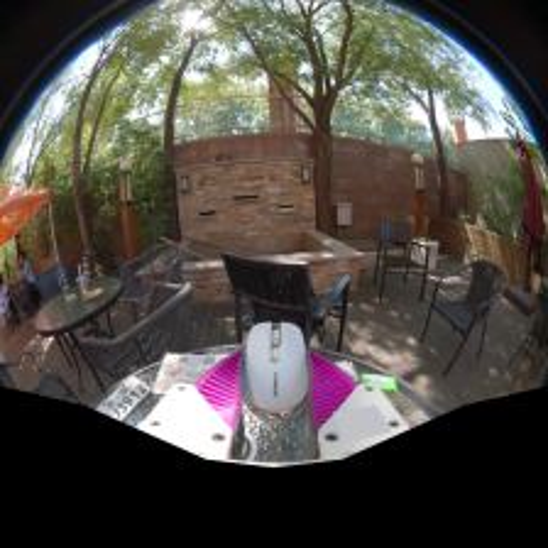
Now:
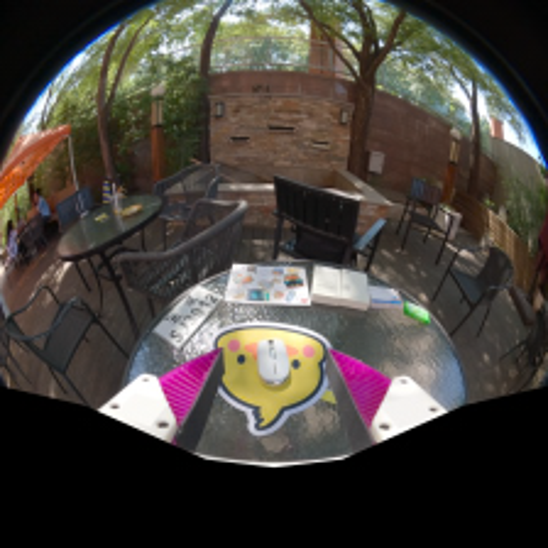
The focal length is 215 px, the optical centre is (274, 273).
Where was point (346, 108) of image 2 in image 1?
[306, 165]
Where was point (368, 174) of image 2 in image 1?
[338, 229]
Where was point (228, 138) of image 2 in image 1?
[196, 213]
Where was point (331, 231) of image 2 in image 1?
[286, 302]
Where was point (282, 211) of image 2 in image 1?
[236, 288]
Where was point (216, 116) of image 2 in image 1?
[183, 190]
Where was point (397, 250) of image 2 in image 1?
[376, 300]
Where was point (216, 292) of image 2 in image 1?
[146, 383]
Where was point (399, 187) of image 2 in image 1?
[372, 233]
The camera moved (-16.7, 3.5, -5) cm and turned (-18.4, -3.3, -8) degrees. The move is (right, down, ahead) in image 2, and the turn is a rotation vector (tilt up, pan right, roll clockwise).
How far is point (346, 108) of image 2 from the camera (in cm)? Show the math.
Match in image 1: (306, 165)
Lens distortion: too large to triangulate
Depth by eye ≈ 284.5 cm
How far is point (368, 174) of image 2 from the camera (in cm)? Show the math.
Match in image 1: (338, 229)
Lens distortion: too large to triangulate
Depth by eye ≈ 378.9 cm
